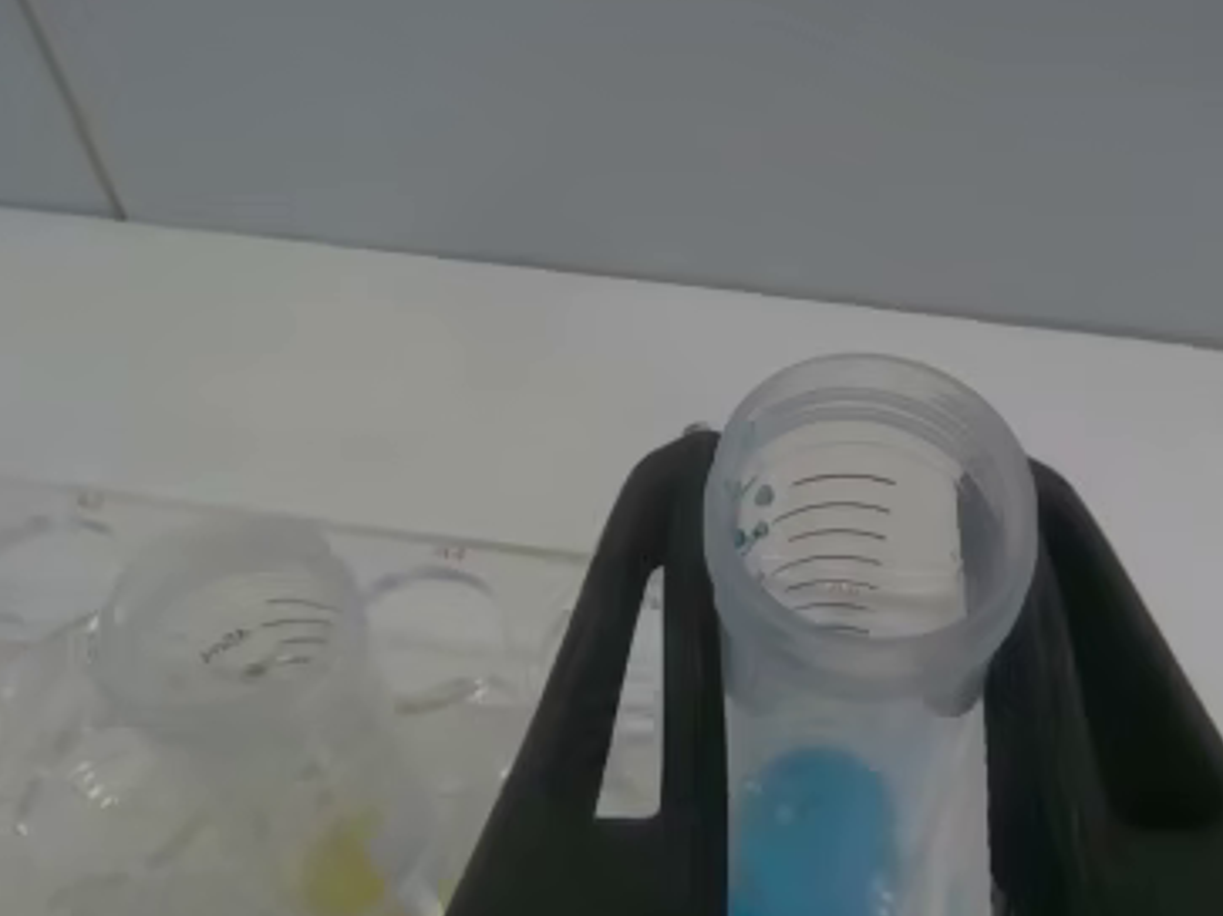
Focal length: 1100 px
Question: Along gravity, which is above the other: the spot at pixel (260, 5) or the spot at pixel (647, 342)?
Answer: spot at pixel (260, 5)

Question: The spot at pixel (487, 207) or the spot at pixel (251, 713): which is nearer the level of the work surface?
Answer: spot at pixel (487, 207)

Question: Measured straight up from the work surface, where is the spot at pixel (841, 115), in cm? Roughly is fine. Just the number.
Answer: 7

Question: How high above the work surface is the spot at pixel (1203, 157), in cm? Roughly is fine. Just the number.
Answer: 7

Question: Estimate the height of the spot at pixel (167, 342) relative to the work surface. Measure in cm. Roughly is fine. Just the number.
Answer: 0

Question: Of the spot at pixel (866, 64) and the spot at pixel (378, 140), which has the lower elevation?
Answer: spot at pixel (378, 140)

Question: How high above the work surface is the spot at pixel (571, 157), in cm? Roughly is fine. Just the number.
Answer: 5

